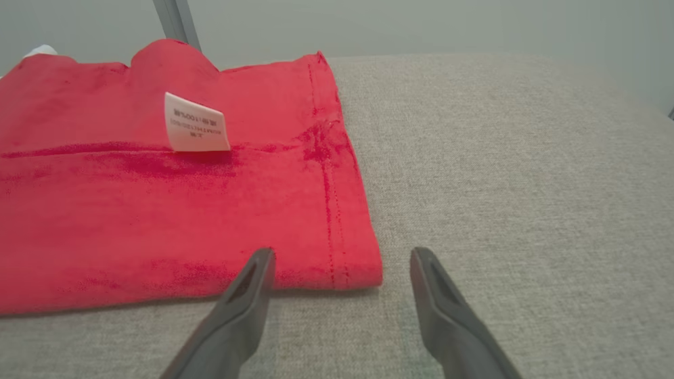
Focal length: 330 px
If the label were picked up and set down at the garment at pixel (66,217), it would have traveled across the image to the left.
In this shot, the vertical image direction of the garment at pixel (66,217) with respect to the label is down.
